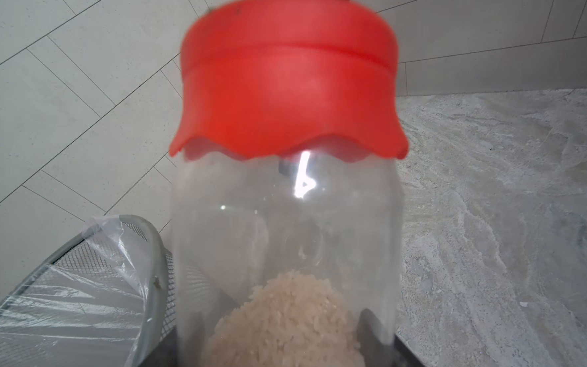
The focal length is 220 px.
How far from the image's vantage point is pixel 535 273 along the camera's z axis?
0.925 ft

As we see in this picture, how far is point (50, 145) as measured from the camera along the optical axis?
38.8cm

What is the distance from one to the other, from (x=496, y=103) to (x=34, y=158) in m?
0.868

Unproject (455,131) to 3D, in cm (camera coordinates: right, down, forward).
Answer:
(31.4, -9.4, 45.6)

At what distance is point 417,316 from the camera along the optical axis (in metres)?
0.295

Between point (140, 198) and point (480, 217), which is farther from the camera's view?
point (140, 198)

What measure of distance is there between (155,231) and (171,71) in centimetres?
46.9

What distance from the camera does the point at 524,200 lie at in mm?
337

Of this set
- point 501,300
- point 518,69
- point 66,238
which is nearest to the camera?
point 501,300

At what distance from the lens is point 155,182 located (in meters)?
0.527

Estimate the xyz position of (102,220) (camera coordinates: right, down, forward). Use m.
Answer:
(-0.188, 0.034, 0.205)

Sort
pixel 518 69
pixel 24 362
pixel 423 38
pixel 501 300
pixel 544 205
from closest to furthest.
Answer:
pixel 24 362, pixel 501 300, pixel 544 205, pixel 518 69, pixel 423 38

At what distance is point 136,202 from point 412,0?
773 mm

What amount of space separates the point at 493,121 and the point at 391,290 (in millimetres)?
355

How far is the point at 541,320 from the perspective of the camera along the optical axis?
25.6cm

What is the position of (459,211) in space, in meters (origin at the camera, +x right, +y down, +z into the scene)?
(0.257, 0.042, 0.360)

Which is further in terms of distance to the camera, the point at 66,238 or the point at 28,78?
the point at 66,238

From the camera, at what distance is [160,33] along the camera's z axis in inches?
18.72

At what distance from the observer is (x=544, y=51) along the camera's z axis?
1.513 ft

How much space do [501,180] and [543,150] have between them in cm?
7.7

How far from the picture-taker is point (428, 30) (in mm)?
555

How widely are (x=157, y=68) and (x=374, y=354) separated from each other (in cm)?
60.3
